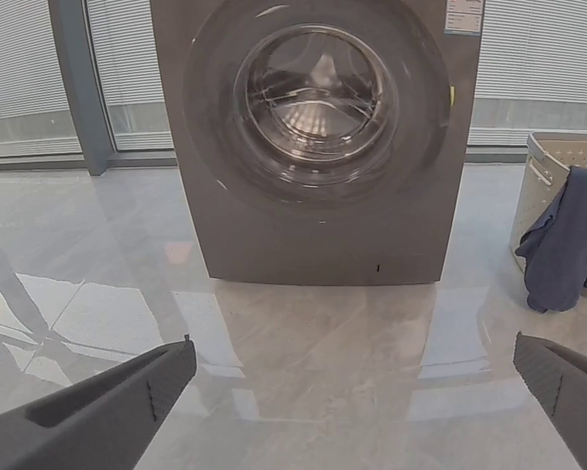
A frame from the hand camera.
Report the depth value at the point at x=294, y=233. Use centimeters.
76.4
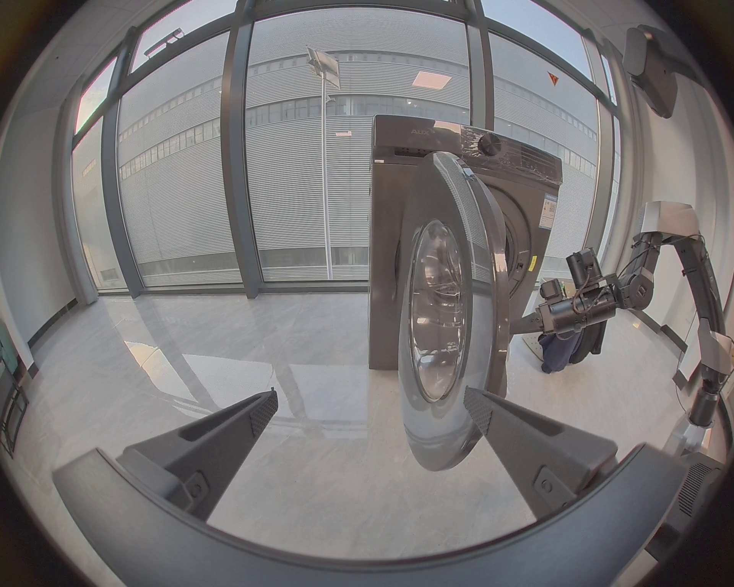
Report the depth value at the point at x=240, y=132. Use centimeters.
87.4
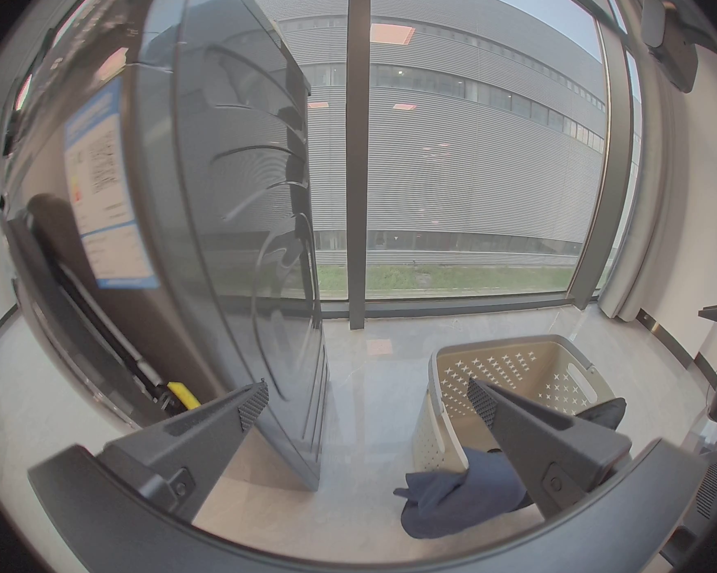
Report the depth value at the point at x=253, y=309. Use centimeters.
18.4
